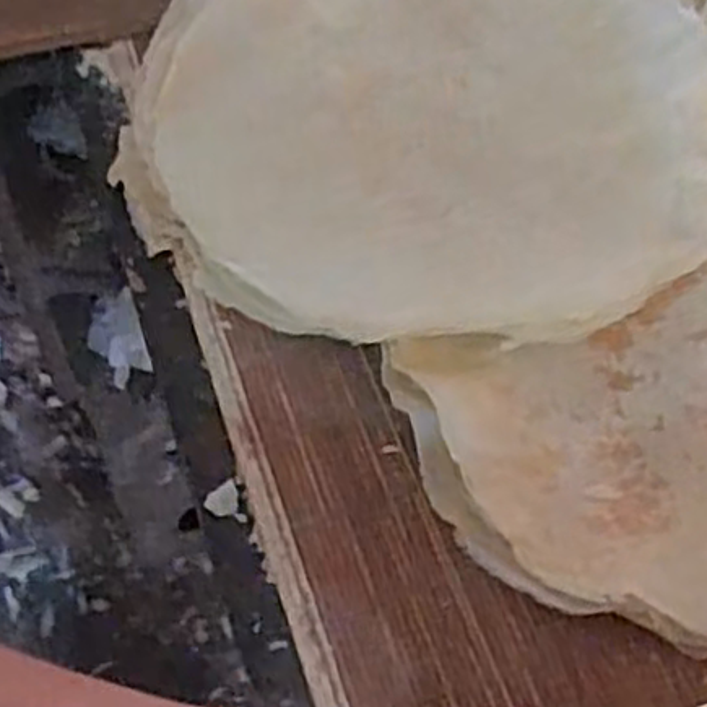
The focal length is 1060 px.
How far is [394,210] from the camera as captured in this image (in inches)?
24.71

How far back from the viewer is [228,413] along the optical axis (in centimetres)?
56.2

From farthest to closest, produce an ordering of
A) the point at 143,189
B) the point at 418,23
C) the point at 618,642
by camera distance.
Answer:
the point at 418,23 > the point at 143,189 > the point at 618,642

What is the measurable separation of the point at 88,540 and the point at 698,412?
91.4 centimetres

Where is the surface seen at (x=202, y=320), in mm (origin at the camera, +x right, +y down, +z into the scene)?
(-84, -17, 595)

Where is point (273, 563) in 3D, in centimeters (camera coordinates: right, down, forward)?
(-3.9, 10.4, 52.1)

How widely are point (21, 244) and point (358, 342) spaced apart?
393mm

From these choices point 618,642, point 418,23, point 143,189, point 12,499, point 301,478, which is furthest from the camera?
point 12,499

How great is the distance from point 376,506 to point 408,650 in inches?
2.92

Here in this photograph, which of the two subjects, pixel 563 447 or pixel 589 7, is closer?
pixel 563 447

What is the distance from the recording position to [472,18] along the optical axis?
0.703 metres

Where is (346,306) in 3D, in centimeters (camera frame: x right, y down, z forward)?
(-0.3, -2.5, 57.8)

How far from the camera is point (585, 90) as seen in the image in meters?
0.675

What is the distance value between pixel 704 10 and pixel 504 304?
0.290 m

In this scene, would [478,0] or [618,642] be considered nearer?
[618,642]

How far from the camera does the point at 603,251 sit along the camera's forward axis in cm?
61.3

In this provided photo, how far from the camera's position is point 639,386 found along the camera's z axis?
0.578 metres

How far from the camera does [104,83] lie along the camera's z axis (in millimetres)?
695

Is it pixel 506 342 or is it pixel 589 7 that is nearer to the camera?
pixel 506 342

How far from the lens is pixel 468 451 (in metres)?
0.533

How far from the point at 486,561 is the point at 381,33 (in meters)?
0.366

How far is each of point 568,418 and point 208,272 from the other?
215 millimetres

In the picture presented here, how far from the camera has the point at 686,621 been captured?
48.7 centimetres
